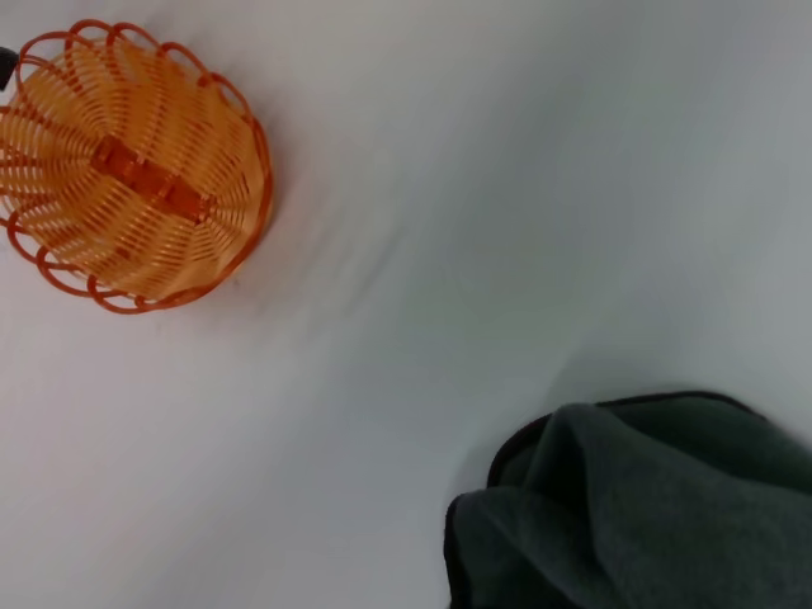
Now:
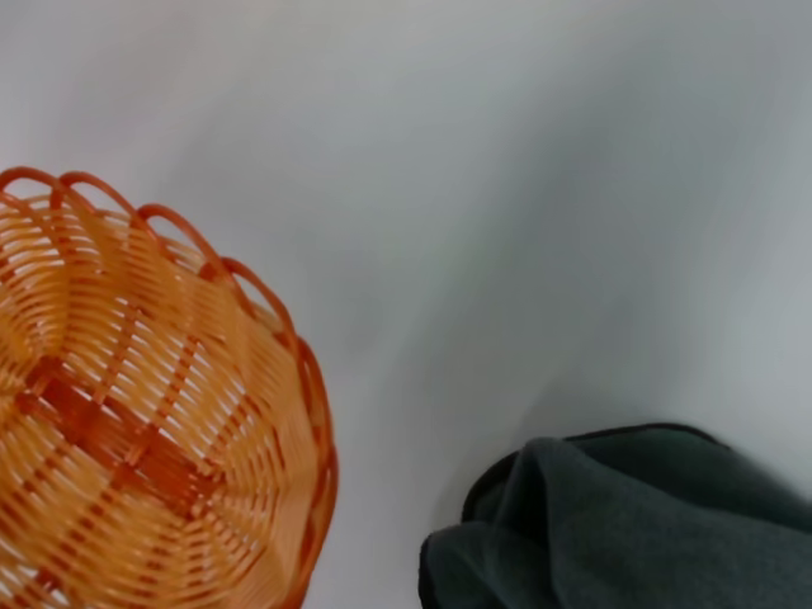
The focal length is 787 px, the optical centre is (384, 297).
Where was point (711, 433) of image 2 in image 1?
[744, 402]
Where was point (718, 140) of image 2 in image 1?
[768, 100]
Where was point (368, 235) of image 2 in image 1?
[398, 189]
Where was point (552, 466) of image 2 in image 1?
[591, 433]
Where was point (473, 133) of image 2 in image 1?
[512, 85]
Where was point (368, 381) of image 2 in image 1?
[394, 340]
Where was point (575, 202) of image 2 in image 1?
[615, 160]
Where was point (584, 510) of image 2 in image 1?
[627, 481]
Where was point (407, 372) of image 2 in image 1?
[435, 332]
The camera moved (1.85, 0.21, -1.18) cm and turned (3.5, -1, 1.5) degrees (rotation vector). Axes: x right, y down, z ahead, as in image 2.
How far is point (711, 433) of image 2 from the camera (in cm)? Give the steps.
In image 1: (744, 402)
Lens distortion: small
Without the rotation = (744, 402) rotated by (-3.5, 1, -1.5) degrees = (768, 443)
Parallax in x = 768 - 711 = 57 px
Pixels from centre = 768 - 384 = 384 px
Depth = (focal length * move right - pixels from centre * move ahead) / parallax = (787 * 1.85 - 384 * (-1.18)) / 57 = (1455.95 - (-453.12)) / 57 = 1909.07 / 57 = 33.5 cm
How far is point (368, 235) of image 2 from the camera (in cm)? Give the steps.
In image 1: (398, 189)
Lens distortion: small
Without the rotation = (398, 189) rotated by (-3.5, 1, -1.5) degrees = (409, 237)
Parallax in x = 409 - 368 = 41 px
Pixels from centre = 409 - 384 = 25 px
Depth = (focal length * move right - pixels from centre * move ahead) / parallax = (787 * 1.85 - 25 * (-1.18)) / 41 = (1455.95 - (-29.5)) / 41 = 1485.45 / 41 = 36.2 cm
